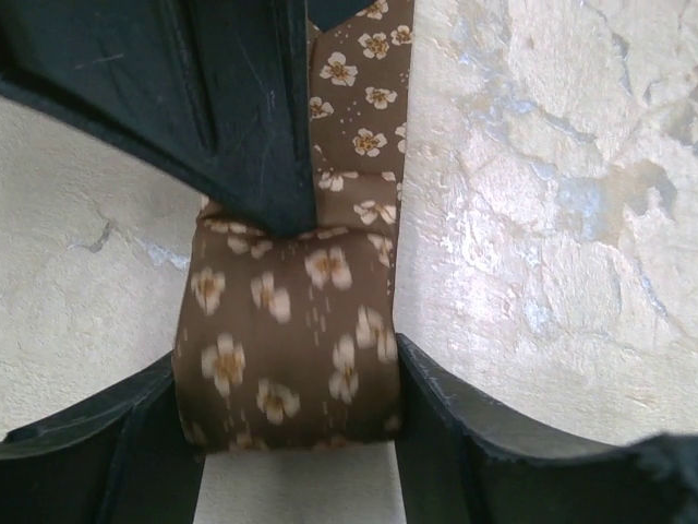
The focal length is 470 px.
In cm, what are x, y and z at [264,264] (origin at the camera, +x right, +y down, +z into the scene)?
(-2.1, 0.1, 11.3)

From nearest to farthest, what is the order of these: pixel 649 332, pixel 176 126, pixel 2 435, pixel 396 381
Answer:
1. pixel 176 126
2. pixel 396 381
3. pixel 2 435
4. pixel 649 332

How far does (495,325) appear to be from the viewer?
164 mm

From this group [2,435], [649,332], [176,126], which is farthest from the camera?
[649,332]

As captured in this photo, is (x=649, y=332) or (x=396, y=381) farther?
(x=649, y=332)

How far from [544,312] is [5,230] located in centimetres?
18.5

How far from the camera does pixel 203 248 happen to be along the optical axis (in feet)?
0.378

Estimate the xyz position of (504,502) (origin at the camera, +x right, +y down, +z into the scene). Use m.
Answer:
(0.018, 0.028, 0.056)

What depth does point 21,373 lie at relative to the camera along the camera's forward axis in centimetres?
14.3

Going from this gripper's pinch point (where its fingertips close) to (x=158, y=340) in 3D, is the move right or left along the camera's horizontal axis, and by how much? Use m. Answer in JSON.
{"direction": "left", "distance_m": 0.047}

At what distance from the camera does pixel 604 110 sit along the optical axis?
0.601ft

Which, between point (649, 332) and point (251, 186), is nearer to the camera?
point (251, 186)

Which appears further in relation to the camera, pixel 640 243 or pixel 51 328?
pixel 640 243

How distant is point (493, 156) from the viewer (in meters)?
0.174

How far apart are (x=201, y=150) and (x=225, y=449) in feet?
0.219

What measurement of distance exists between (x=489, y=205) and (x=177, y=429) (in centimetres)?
12.6

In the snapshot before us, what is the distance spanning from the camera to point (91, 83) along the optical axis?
0.249ft

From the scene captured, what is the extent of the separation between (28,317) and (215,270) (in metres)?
0.081

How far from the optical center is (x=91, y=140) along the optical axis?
158 millimetres

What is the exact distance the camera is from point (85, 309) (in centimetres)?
14.9

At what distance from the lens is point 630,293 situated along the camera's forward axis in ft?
0.565

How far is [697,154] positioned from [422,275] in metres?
0.119

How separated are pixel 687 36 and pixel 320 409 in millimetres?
206

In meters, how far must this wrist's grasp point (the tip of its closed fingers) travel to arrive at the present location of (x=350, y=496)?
0.052

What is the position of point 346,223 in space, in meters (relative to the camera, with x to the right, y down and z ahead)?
(-0.001, -0.010, 0.123)

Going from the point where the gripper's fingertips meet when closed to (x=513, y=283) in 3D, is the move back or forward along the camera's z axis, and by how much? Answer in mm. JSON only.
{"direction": "forward", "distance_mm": 20}

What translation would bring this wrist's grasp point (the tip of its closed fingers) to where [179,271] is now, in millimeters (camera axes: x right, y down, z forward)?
(-42, -22, 7)
